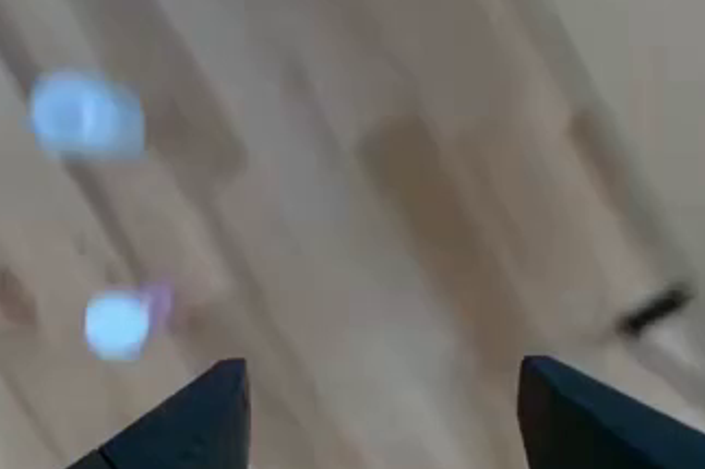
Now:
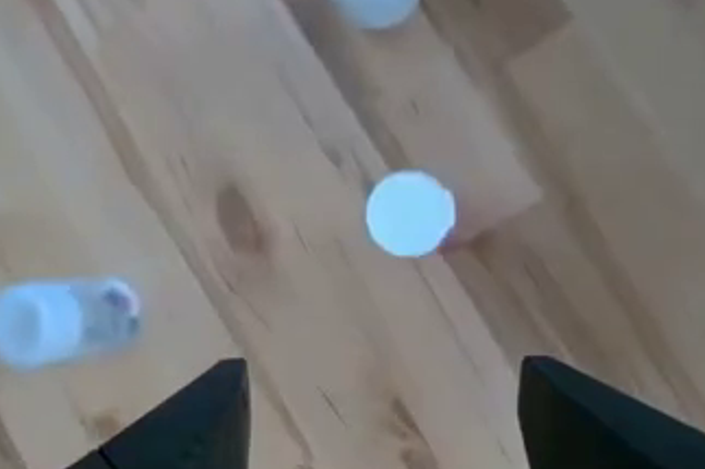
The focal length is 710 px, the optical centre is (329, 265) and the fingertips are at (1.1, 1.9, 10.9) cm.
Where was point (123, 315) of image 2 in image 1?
out of view
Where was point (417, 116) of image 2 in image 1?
[143, 221]
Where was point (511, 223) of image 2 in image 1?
[214, 308]
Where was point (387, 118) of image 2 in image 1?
[120, 221]
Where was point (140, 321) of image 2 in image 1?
out of view
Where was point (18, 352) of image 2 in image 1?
out of view
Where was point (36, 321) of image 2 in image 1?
out of view
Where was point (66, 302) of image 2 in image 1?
out of view
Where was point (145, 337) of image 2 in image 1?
out of view
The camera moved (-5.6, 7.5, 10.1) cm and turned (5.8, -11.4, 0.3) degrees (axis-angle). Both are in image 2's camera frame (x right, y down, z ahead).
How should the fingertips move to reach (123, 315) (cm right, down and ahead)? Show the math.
In image 1: out of view, so can't triangulate
Depth ≈ 30.4 cm
Right of the camera = (x − centre x) × depth ÷ focal length = (123 − 329) × 30.4 ÷ 710 = -8.8 cm
Down from the camera = (y − centre y) × depth ÷ focal length = (315 − 265) × 30.4 ÷ 710 = 2.1 cm
From the fingertips = (right, down, depth) − fingertips = (-8.8, 2.1, 30.4) − (1.1, 1.9, 10.9) = (-9.9, 0.2, 19.5) cm
Would the fingertips close on that exact spot? no
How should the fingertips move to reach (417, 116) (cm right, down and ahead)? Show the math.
In image 1: (143, 221)
Lens distortion: small
Without the rotation = (143, 221) rotated by (-5.8, 11.4, -0.3) degrees = (289, 294)
Parallax in y = 294 − 116 = 178 px
Pixels from centre = 294 − 265 = 29 px
Depth = (focal length × move down − pixels from centre × move ahead) ÷ parallax = (710 × 7.5 − 29 × 10.1) ÷ 178 = (5325 − 292.9) ÷ 178 = 5032.1 ÷ 178 = 28.3 cm
Right of the camera = (x − centre x) × depth ÷ focal length = (417 − 329) × 28.3 ÷ 710 = 3.5 cm
Down from the camera = (y − centre y) × depth ÷ focal length = (116 − 265) × 28.3 ÷ 710 = -5.9 cm
From the fingertips = (right, down, depth) − fingertips = (3.5, -5.9, 28.3) − (1.1, 1.9, 10.9) = (2.4, -7.8, 17.4) cm
Would the fingertips close on that exact spot? no
